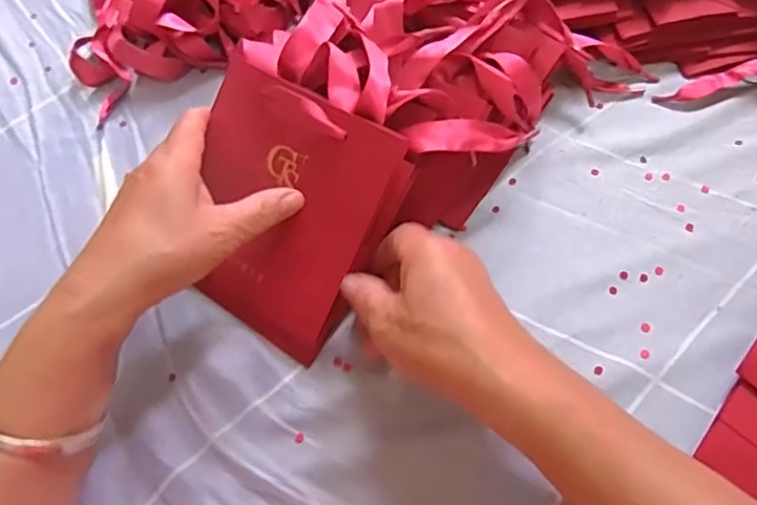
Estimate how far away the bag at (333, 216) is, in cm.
37.6
